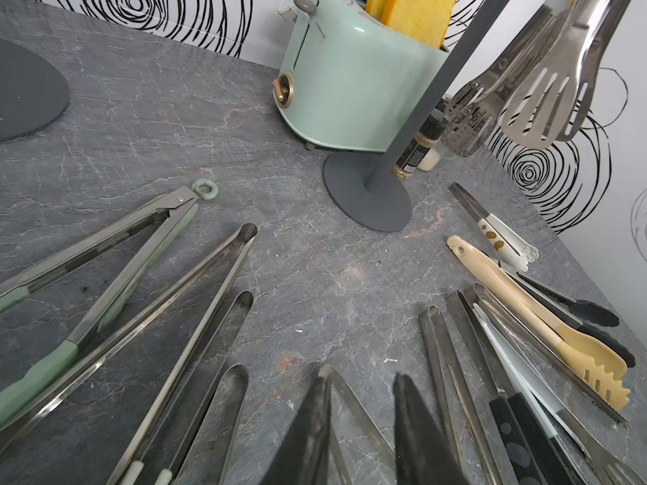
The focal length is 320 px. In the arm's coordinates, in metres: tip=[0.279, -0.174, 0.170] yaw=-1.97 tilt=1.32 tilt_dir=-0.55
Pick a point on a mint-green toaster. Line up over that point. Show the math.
Mint-green toaster: at (358, 72)
Spot straight below the gripper: (227, 476)
Error right in the picture ≈ 0.024 m
Error up in the picture ≈ 0.330 m
Picture right, in the arm's axes = (cos(yaw), sin(yaw)) = (cos(-1.97), sin(-1.97)) = (-0.389, -0.921)
Picture up, in the arm's axes = (-sin(yaw), cos(yaw)) = (0.921, -0.389)
Move = error right × picture right + error up × picture up = 0.024 × (-0.389, -0.921) + 0.330 × (0.921, -0.389) = (0.295, -0.150) m
New position = tip + move = (0.279, -0.174) + (0.295, -0.150) = (0.574, -0.324) m
Distance to move = √(0.295² + (-0.150)²) = 0.331 m
Lined up to begin with (within 0.02 m)? 0.331 ≥ 0.02, so no
